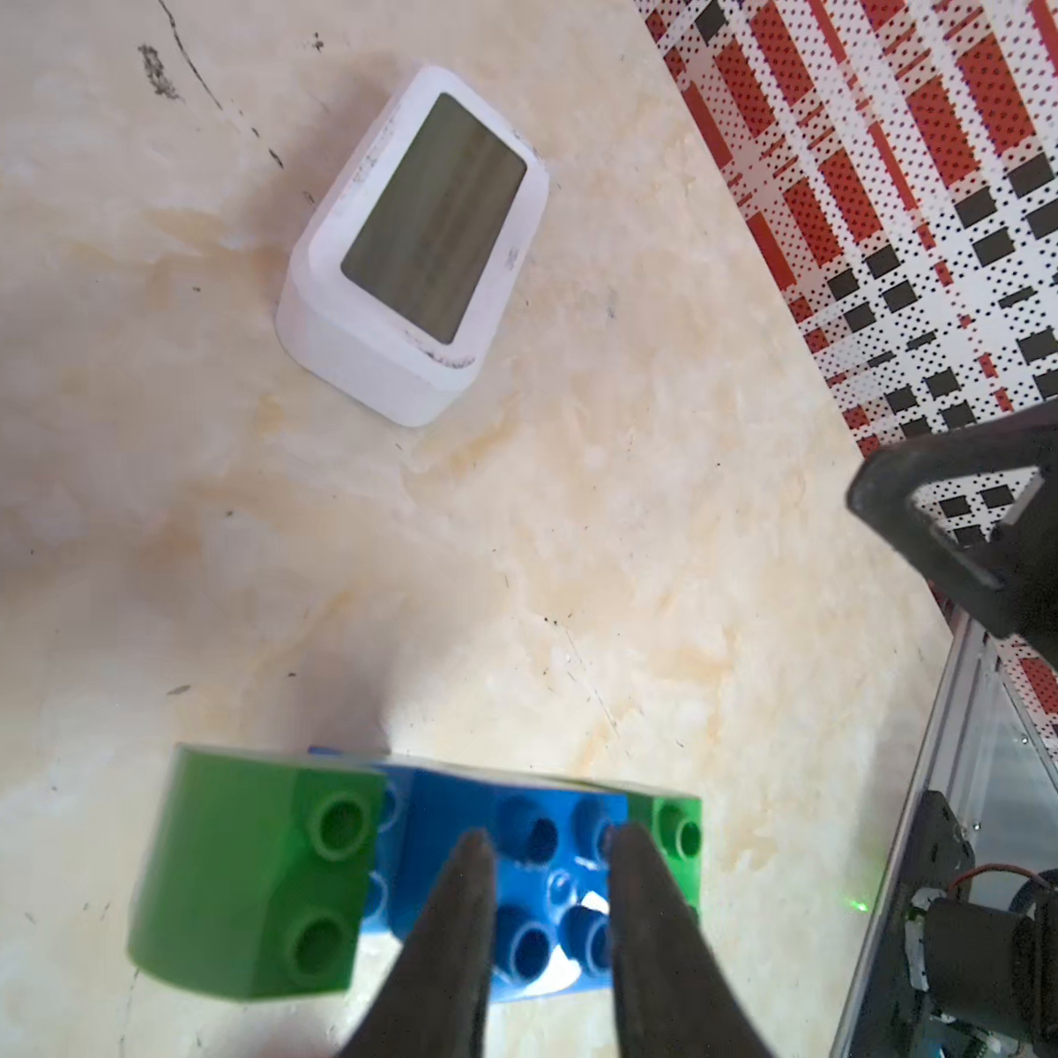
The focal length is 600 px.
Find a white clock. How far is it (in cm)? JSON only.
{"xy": [413, 244], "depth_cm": 22.9}
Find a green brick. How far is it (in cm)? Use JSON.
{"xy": [255, 879], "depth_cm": 9.3}
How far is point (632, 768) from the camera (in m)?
0.29
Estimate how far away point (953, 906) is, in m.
0.37
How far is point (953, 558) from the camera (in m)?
0.15
